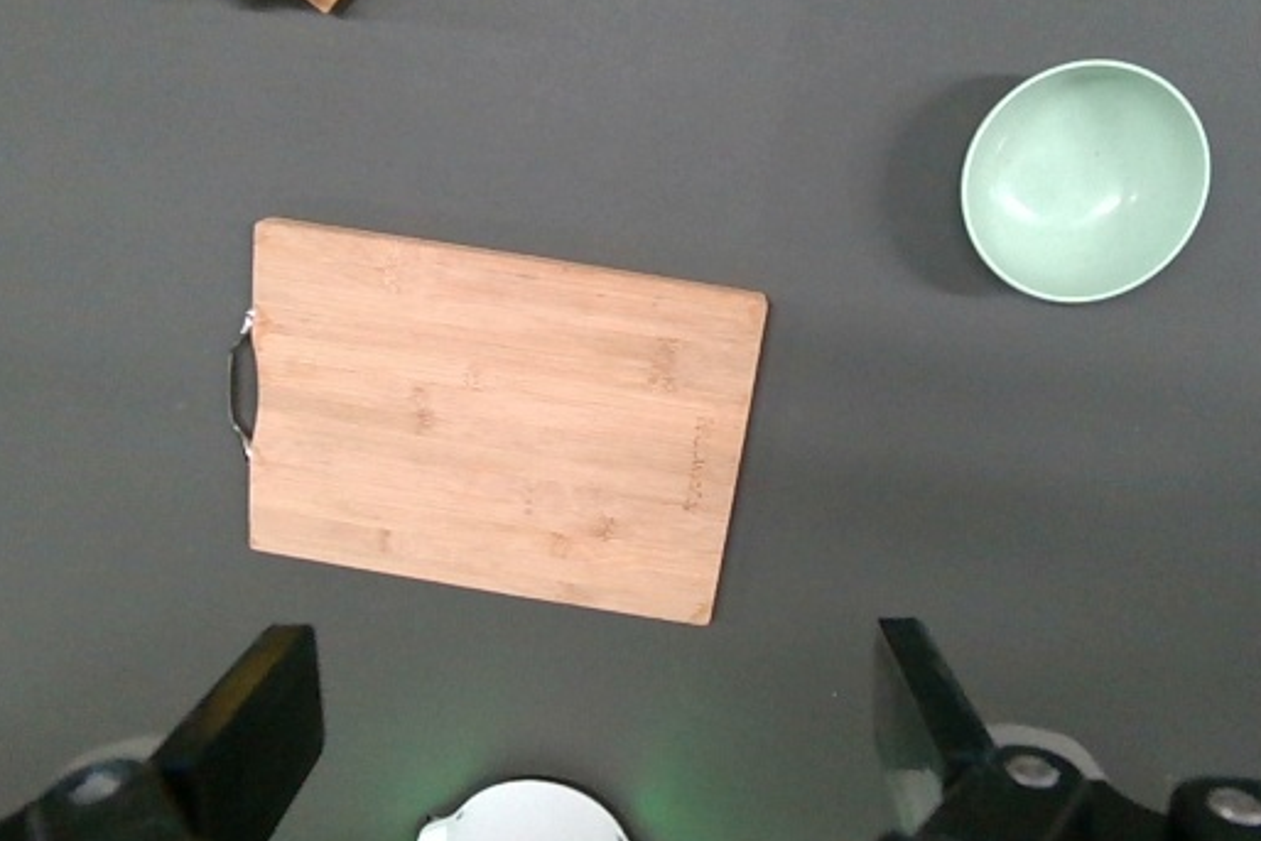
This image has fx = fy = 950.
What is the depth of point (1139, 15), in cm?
54.7
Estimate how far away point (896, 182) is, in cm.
58.3
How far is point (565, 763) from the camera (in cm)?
71.2
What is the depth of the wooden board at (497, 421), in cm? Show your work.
True size ≈ 32.4 cm
Opposite edges: (258, 384), (738, 460)
Apparent size = √((738 − 258)² + (460 − 384)²) = 486 px
Distance from the camera = focal length × true size ÷ apparent size = 950 × 32.4 ÷ 486 = 63.3 cm
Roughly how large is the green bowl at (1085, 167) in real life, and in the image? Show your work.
True size ≈ 13.5 cm
Opposite edges: (995, 271), (1177, 89)
Apparent size = √((1177 − 995)² + (271 − 89)²) = 257 px
